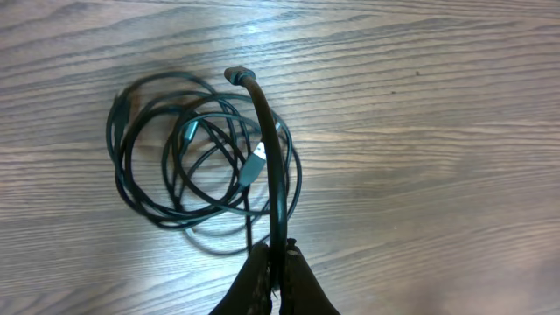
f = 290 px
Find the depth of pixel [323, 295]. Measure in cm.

6.3

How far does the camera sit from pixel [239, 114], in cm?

28.8

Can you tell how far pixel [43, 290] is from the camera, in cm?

30.1

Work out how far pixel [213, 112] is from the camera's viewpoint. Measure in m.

0.275

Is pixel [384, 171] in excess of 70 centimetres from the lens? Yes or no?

no

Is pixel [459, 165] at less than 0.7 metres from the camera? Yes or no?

yes

